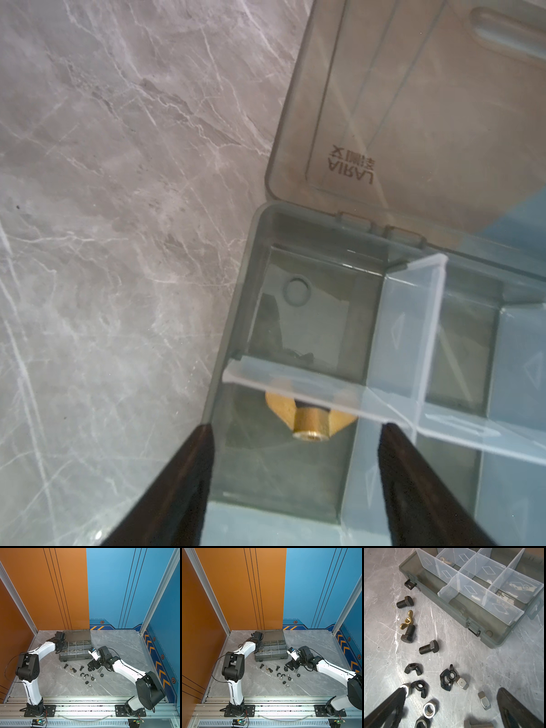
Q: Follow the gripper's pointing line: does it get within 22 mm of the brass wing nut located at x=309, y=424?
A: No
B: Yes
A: A: No
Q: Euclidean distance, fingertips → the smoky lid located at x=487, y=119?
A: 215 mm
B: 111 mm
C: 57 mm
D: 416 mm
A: A: 215 mm
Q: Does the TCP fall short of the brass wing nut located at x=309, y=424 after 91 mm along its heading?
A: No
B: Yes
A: A: No
